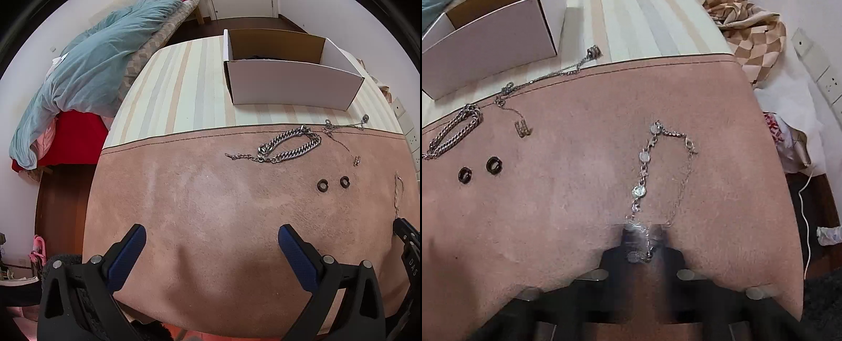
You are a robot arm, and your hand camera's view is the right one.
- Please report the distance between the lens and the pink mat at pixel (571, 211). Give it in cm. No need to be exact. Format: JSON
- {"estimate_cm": 14}
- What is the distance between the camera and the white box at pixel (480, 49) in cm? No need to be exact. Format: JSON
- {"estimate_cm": 15}
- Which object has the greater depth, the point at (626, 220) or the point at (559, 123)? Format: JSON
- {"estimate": "point at (559, 123)"}
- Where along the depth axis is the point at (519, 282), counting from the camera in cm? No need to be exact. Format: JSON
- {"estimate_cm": 12}
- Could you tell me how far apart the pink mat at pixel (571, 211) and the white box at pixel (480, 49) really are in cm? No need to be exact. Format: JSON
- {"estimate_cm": 18}
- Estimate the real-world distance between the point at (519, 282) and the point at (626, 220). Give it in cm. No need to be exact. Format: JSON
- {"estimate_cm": 8}
